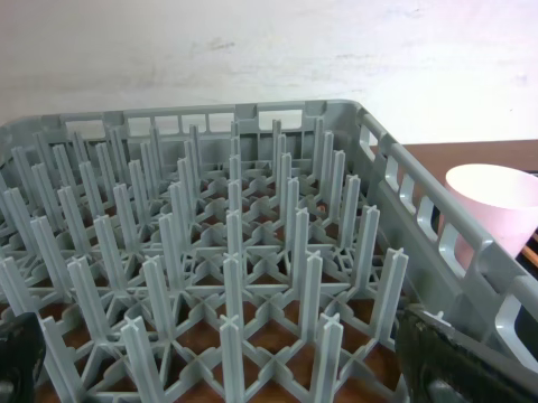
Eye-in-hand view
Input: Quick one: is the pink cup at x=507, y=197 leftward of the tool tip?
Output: No
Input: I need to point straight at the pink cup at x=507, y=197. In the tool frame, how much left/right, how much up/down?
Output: It's 0.253m to the right and 0.065m down in the gripper's frame.
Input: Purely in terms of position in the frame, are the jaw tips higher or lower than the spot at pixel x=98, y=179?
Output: The jaw tips are lower in the frame.
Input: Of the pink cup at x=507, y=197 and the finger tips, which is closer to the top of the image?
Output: The pink cup at x=507, y=197 is nearer the top of the image than the finger tips.
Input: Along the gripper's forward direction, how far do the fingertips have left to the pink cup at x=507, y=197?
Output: 0.219m from the fingertips.
